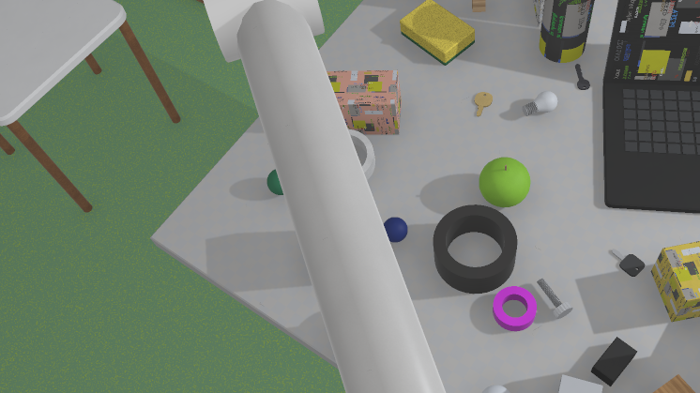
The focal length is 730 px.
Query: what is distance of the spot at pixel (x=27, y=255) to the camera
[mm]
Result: 2080 millimeters
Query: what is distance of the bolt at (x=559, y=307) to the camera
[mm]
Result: 909 millimeters
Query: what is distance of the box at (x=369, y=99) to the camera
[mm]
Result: 1052 millimeters
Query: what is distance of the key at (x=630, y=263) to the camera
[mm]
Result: 947 millimeters
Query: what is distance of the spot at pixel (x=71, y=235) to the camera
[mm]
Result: 2094 millimeters
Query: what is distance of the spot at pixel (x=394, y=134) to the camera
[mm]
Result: 1107 millimeters
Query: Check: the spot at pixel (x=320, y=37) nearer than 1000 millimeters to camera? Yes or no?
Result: No
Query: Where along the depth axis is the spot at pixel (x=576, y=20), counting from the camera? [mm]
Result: 1048 millimeters
